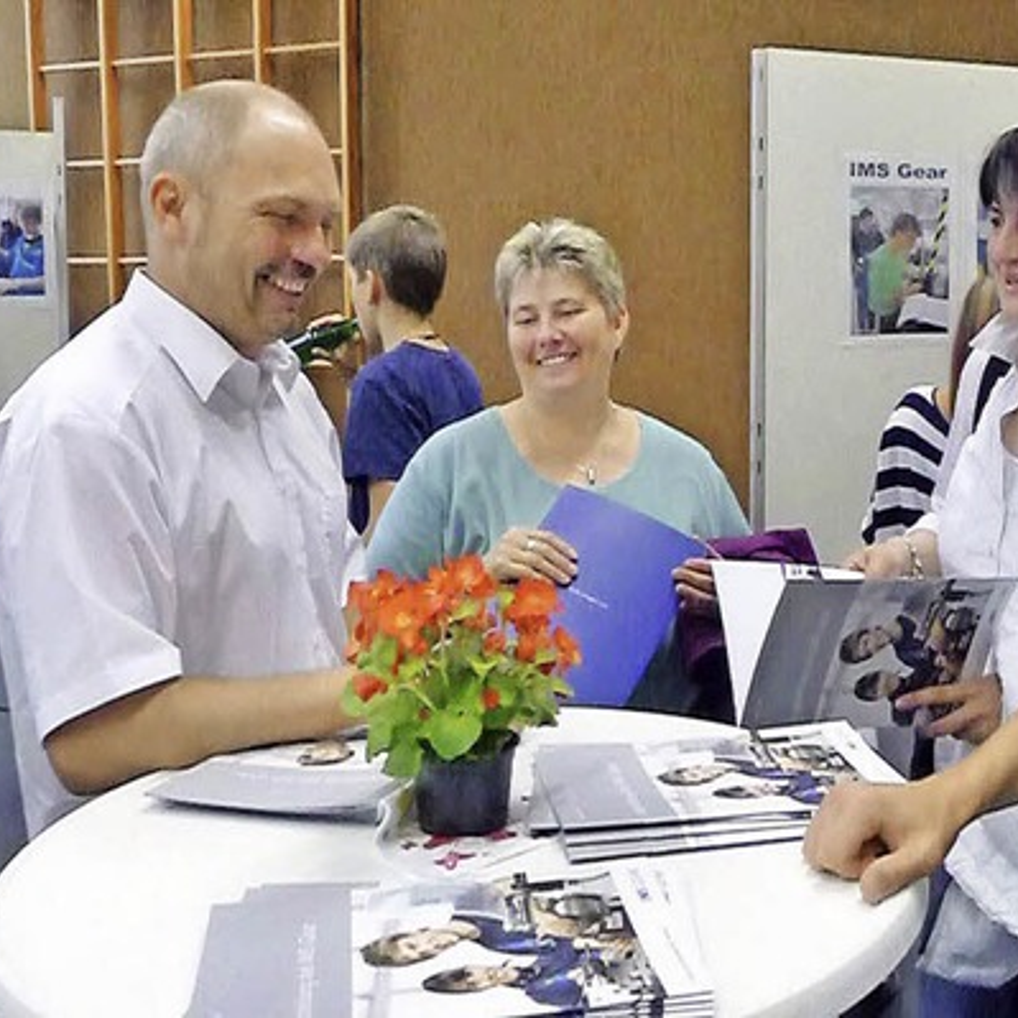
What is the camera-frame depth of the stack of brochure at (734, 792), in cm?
149.0
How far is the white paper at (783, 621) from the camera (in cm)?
192.1
